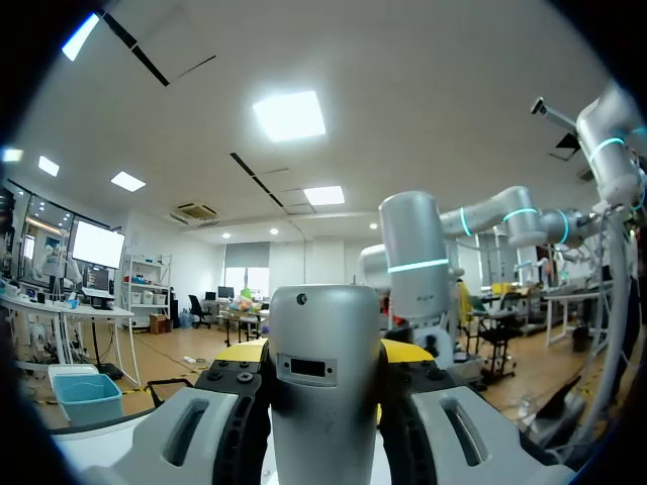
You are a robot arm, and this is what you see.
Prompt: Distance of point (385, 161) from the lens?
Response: 8 ft

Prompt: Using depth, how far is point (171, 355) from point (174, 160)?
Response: 9 ft

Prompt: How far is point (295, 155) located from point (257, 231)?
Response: 10 ft

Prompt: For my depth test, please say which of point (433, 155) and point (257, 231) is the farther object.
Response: point (257, 231)

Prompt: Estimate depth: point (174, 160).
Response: 7 ft

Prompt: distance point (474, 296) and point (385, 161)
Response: 7 ft

